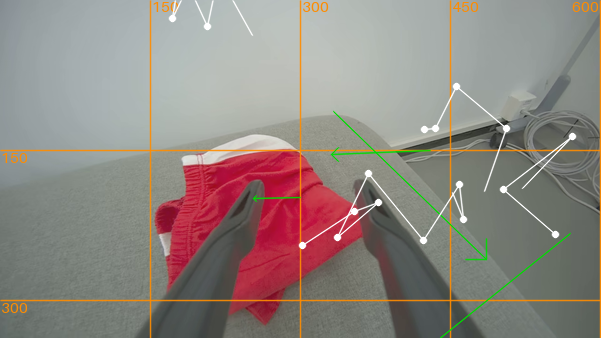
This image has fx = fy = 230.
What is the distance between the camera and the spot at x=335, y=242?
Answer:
Maybe 190 millimeters.
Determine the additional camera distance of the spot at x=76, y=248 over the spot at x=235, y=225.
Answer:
It's 120 millimeters farther away.
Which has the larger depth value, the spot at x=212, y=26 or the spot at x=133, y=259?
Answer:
The spot at x=212, y=26 is deeper.
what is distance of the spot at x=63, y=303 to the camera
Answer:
167 millimeters, roughly.
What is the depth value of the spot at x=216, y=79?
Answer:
Maybe 450 millimeters.
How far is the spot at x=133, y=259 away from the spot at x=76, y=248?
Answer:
About 58 millimeters, straight-line.
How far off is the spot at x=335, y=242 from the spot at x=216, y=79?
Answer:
The distance is about 398 millimeters.
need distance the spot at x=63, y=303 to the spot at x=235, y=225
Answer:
approx 201 millimeters
